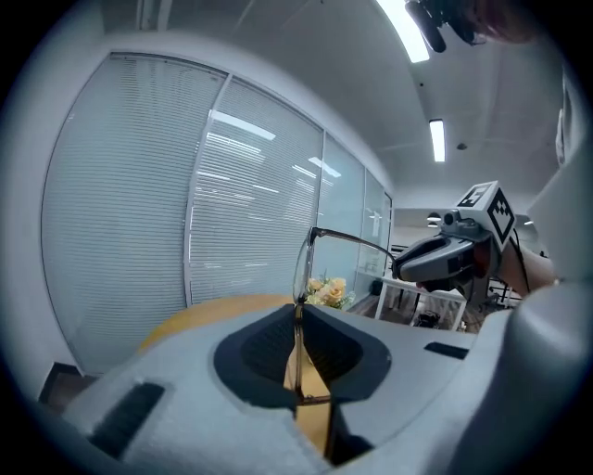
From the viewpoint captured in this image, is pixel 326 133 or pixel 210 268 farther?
pixel 326 133

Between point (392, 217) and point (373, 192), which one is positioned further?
point (392, 217)

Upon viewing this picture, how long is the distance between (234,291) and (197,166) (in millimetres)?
856

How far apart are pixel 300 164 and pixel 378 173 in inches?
81.20

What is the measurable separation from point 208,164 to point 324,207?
1098 millimetres

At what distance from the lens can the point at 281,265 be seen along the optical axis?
1147 millimetres

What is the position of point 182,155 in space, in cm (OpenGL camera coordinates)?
(-66.8, 47.8, -62.0)

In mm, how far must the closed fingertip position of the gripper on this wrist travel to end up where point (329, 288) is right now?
275

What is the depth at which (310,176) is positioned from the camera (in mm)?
1274

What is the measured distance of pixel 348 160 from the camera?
1690 mm

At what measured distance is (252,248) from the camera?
3.197 ft

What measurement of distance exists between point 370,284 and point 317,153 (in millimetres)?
2569

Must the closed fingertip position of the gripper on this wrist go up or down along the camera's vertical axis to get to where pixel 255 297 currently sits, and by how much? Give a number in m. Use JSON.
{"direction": "down", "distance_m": 0.349}

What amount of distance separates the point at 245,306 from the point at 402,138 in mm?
3693

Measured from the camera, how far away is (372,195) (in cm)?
225.6

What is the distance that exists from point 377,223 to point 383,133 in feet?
5.99

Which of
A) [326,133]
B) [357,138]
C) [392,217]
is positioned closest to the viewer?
[326,133]

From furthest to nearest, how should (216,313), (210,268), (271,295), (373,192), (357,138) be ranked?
(373,192) > (357,138) > (271,295) > (210,268) > (216,313)

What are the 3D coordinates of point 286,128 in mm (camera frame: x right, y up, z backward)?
(-85, 947, -1046)

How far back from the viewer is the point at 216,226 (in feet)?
2.65

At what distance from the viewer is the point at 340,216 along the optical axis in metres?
1.63

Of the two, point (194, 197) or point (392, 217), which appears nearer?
point (194, 197)

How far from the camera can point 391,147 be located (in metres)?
2.20

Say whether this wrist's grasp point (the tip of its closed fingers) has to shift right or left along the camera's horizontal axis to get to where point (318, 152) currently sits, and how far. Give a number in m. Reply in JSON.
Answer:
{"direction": "right", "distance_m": 0.217}

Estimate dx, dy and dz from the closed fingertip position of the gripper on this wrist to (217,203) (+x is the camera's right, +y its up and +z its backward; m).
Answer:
(-0.504, 0.259, -0.686)

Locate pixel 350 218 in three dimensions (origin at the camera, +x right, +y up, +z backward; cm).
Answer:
(72.3, 24.1, -178.7)

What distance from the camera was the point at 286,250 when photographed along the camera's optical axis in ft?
3.85
